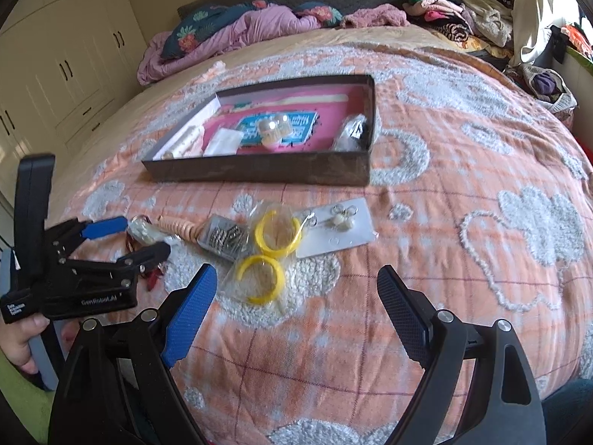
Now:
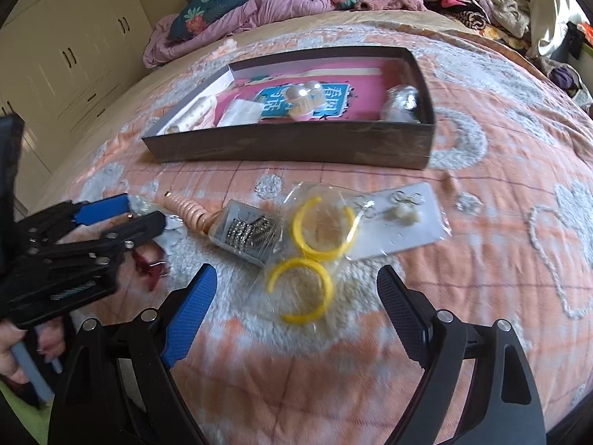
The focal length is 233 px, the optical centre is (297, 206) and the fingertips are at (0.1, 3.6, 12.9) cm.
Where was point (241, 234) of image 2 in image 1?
[220, 239]
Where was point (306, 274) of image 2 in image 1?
[265, 266]
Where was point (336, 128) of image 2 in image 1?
[292, 158]
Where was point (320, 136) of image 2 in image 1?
[282, 163]
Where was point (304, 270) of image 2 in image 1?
[263, 264]
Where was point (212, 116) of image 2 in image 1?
[200, 143]
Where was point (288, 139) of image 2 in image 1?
[258, 166]
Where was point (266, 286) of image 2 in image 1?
[236, 275]
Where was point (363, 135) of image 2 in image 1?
[313, 162]
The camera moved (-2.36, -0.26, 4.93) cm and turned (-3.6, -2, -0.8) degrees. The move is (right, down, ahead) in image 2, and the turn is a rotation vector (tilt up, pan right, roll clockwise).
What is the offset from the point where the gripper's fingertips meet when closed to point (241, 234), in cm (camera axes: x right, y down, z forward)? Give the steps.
Match in image 1: (220, 239)
Lens distortion: too large to triangulate
Depth ≈ 13.9 cm
Right of the camera = (x - centre x) × depth / focal length = (241 - 297) × 13.9 / 233 = -3.3 cm
Down from the camera = (y - centre y) × depth / focal length = (234 - 206) × 13.9 / 233 = 1.7 cm
From the fingertips = (right, down, depth) - fingertips = (-3.3, 1.7, 13.9) - (0.1, 3.6, 12.9) = (-3.4, -1.9, 1.0) cm
If I closed now, would that point be between the fingertips? maybe
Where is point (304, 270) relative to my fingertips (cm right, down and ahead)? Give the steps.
Match in image 1: (263, 264)
Lens distortion: small
Without the rotation = (263, 264) rotated by (3.6, 2, 0.8) degrees = (271, 248)
Disparity in x = 271 - 304 = -33 px
Pixels from centre = 271 - 297 = -26 px
Depth = (focal length × move right - pixels from centre × move ahead) / disparity = (233 × (-2.36) - (-26) × 4.93) / (-33) = (-549.88 - (-128.18)) / (-33) = -421.7 / (-33) = 12.8 cm
Right of the camera = (x - centre x) × depth / focal length = (304 - 297) × 12.8 / 233 = 0.4 cm
Down from the camera = (y - centre y) × depth / focal length = (270 - 206) × 12.8 / 233 = 3.5 cm
From the fingertips = (right, down, depth) - fingertips = (0.4, 3.5, 12.8) - (0.1, 3.6, 12.9) = (0.3, -0.1, -0.1) cm
If I closed now, would that point be between the fingertips? yes
